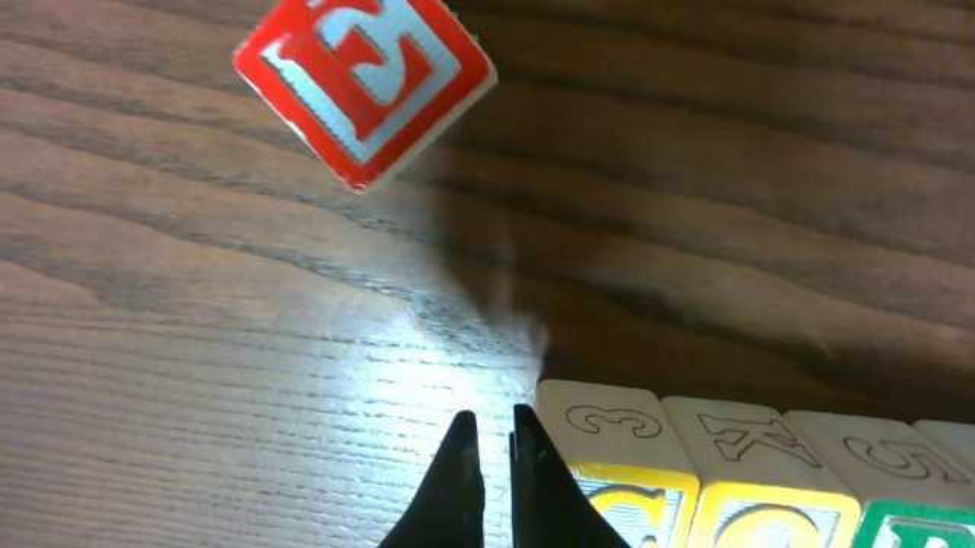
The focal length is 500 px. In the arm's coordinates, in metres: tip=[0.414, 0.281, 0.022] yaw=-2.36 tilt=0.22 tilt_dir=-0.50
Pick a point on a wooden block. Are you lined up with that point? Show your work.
Wooden block: at (905, 478)
Spot straight below the gripper: (489, 387)
Gap right in the image ≈ 0.084 m
Gap up in the image ≈ -0.006 m
Image right, in the arm's axes = (cos(yaw), sin(yaw)) = (cos(-2.36), sin(-2.36)) = (-0.710, -0.704)
Image up, in the arm's axes = (-sin(yaw), cos(yaw)) = (0.704, -0.710)
Move = gap right × image right + gap up × image up = 0.084 × (-0.710, -0.704) + (-0.006) × (0.704, -0.710) = (-0.064, -0.055) m
Target = tip + move = (0.414, 0.281) + (-0.064, -0.055) = (0.350, 0.226) m
Length of the move = √((-0.064)² + (-0.055)²) = 0.084 m
Lined up (within 0.02 m)? 0.084 ≥ 0.02, so no
